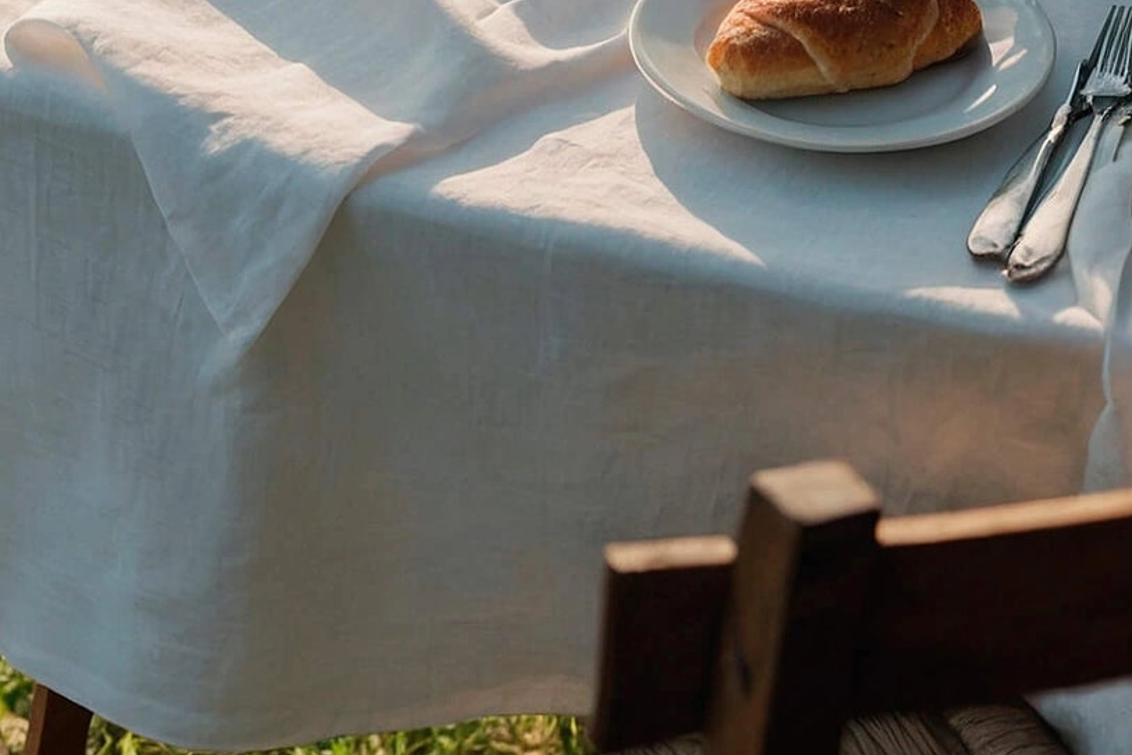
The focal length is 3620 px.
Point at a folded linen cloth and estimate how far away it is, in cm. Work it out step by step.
Location: (301, 73)
Endpoints: (20, 60), (621, 22)
Span in pixels = √((621 − 20)² + (60 − 22)²) = 602 px
Actual span ≈ 29.9 cm
Depth = focal length × actual span / span in pixels = 3620 × 29.9 / 602 = 179.8 cm
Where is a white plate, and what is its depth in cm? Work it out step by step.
Location: (861, 110)
Endpoints: (631, 35), (1049, 73)
Span in pixels = √((1049 − 631)² + (73 − 35)²) = 420 px
Actual span ≈ 20.6 cm
Depth = focal length × actual span / span in pixels = 3620 × 20.6 / 420 = 177.6 cm
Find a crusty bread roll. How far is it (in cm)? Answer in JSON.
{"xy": [840, 21], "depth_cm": 174.1}
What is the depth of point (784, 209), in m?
1.716
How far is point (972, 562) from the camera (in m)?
1.348
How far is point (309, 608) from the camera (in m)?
1.840
